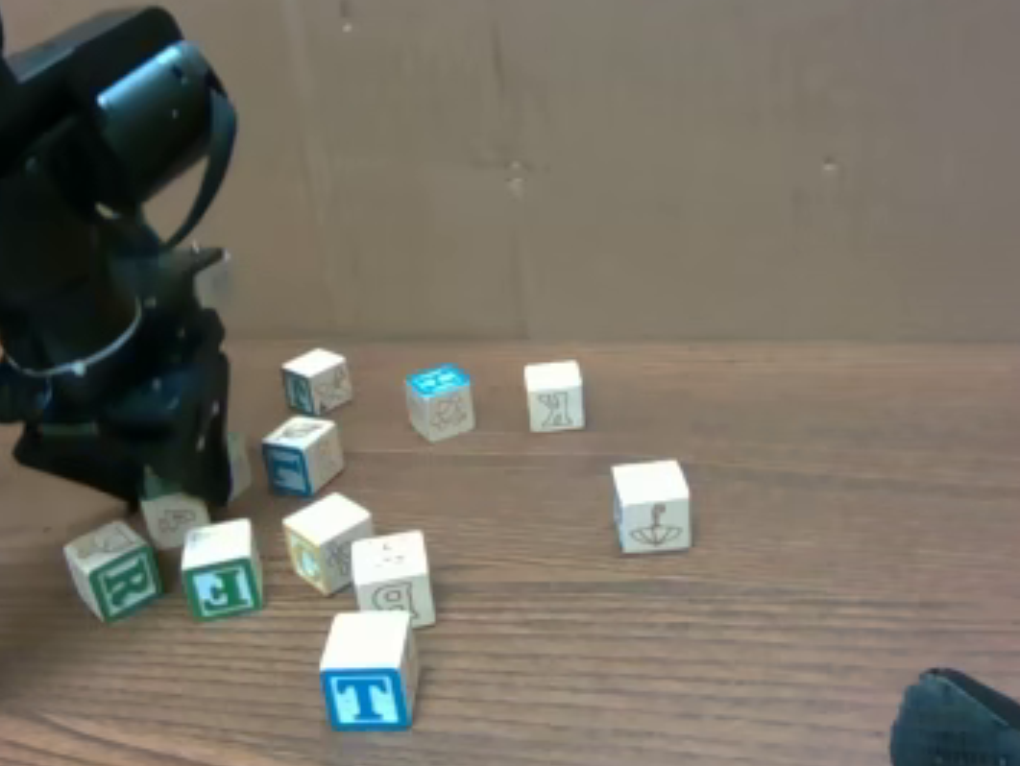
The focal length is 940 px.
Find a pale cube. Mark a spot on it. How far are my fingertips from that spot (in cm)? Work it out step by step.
Where the fingertips would meet: pixel (447, 714), depth ≈ 9.5 cm
Pale cube: pixel (646, 485), depth ≈ 41.1 cm
Forward = object depth − fingertip depth = 41.1 − 9.5 = 31.6 cm
Right of the fingertips ≈ 8.7 cm
Down from the fingertips ≈ 1.5 cm
Straight-line distance = √(forward² + right² + down²) = √(31.6² + 8.7² + 1.5²) = 32.8 cm
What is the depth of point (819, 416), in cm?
50.5
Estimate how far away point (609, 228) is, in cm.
59.7
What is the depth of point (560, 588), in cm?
40.1
